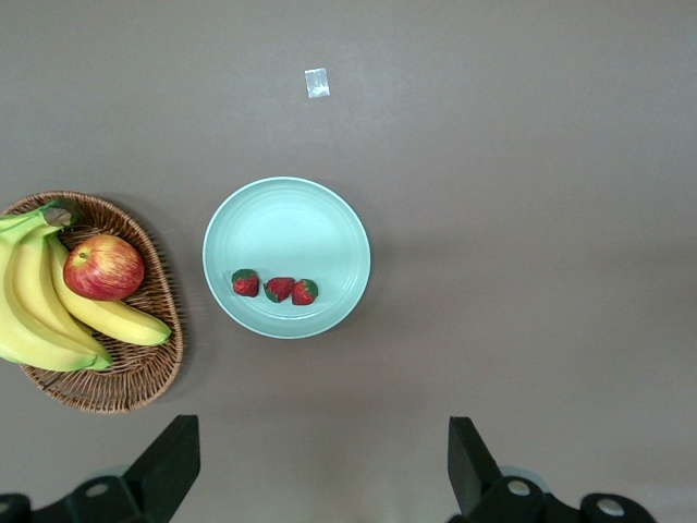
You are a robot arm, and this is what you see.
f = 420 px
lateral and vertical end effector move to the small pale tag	Left by 3.0 centimetres and up by 24.1 centimetres.
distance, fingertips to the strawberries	35.5 centimetres.
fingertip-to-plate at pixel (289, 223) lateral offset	Left by 6.7 centimetres.
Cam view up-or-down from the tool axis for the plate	Up.
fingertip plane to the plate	35.8 centimetres.
